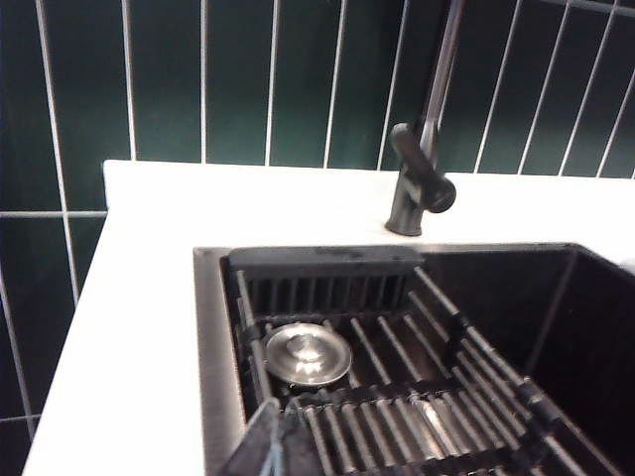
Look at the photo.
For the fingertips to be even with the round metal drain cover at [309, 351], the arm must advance 10 in.
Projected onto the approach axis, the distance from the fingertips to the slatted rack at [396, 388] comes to 9 in.
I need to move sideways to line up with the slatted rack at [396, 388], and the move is 3 in right.
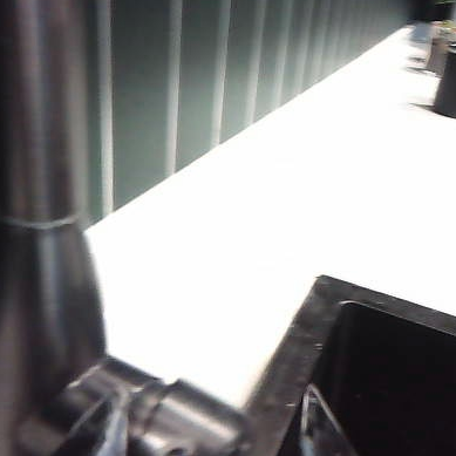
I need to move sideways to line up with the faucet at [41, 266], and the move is 2 in left.
